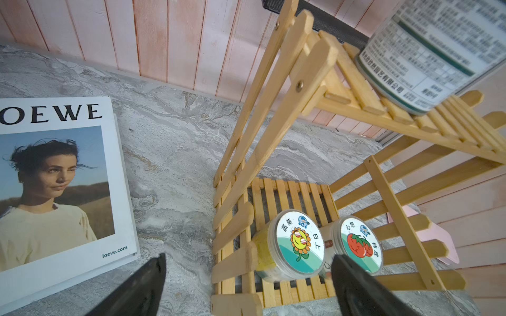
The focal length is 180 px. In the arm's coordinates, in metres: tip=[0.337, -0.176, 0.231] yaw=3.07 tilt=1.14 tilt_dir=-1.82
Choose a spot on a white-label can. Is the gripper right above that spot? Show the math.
White-label can: pixel (438, 44)
Where the gripper would land: (196, 288)
Offset right in the image ≈ 0.084 m
Offset up in the image ≈ 0.098 m
Image right, in the arm's axes = (cos(yaw), sin(yaw)) = (cos(3.07), sin(3.07)) = (-0.997, 0.072)
Image up, in the arm's axes = (-sin(yaw), cos(yaw)) = (-0.072, -0.997)
Move = offset right × image right + offset up × image up = 0.084 × (-0.997, 0.072) + 0.098 × (-0.072, -0.997) = (-0.091, -0.092) m
Target = tip + move = (0.337, -0.176) + (-0.091, -0.092) = (0.246, -0.268) m
Length of the move = √((-0.091)² + (-0.092)²) = 0.129 m
Lined up (within 0.02 m)? 0.129 ≥ 0.02, so no
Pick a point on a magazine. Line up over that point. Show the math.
Magazine: pixel (69, 233)
Where the gripper would land: (196, 288)
Offset right in the image ≈ -0.162 m
Offset up in the image ≈ 0.047 m
Image right, in the arm's axes = (cos(yaw), sin(yaw)) = (cos(3.07), sin(3.07)) = (-0.997, 0.072)
Image up, in the arm's axes = (-sin(yaw), cos(yaw)) = (-0.072, -0.997)
Move = offset right × image right + offset up × image up = -0.162 × (-0.997, 0.072) + 0.047 × (-0.072, -0.997) = (0.158, -0.059) m
Target = tip + move = (0.337, -0.176) + (0.158, -0.059) = (0.495, -0.235) m
Length of the move = √(0.158² + (-0.059)²) = 0.169 m
Lined up already (within 0.02 m)? 0.169 ≥ 0.02, so no
